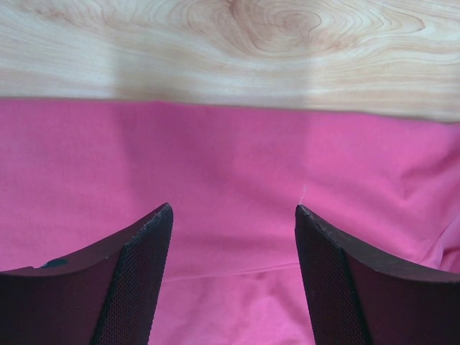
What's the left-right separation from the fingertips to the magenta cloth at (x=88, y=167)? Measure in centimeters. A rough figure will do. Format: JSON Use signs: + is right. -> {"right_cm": -9}
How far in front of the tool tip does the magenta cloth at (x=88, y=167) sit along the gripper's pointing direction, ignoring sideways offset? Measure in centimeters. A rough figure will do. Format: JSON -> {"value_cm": 4}
